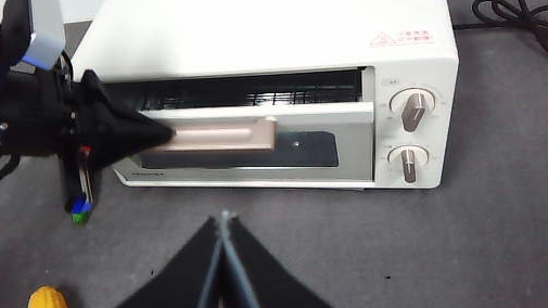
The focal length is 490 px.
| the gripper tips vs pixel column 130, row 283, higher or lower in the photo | Higher |
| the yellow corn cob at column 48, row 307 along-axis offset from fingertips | 28.5 centimetres |
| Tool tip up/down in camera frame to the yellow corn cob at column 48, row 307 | Down |
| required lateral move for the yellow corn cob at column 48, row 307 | Left |
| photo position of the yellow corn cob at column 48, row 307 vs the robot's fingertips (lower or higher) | Lower |
